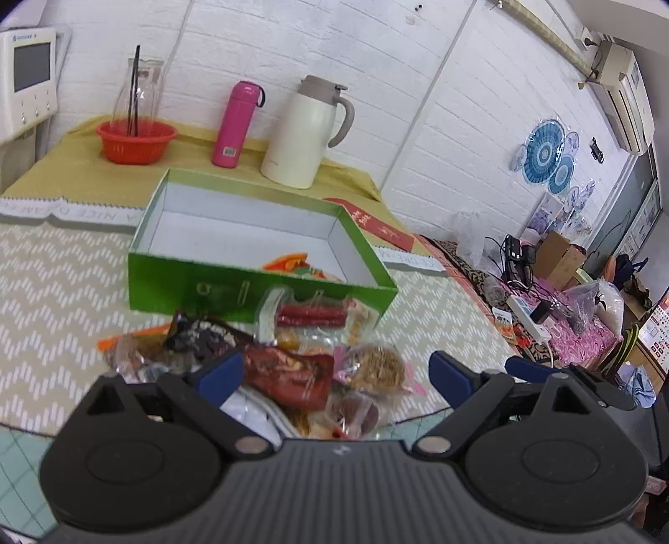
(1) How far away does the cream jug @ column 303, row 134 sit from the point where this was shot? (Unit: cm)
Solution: 62.5 centimetres
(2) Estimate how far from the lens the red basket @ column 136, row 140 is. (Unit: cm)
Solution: 42.6 centimetres
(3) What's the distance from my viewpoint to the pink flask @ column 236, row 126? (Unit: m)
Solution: 0.591 metres
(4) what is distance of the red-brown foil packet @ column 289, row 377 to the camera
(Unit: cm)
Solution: 21.7 centimetres
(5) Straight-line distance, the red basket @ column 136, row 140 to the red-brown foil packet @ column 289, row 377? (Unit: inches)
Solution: 19.9 inches
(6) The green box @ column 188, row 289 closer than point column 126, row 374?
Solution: Nope
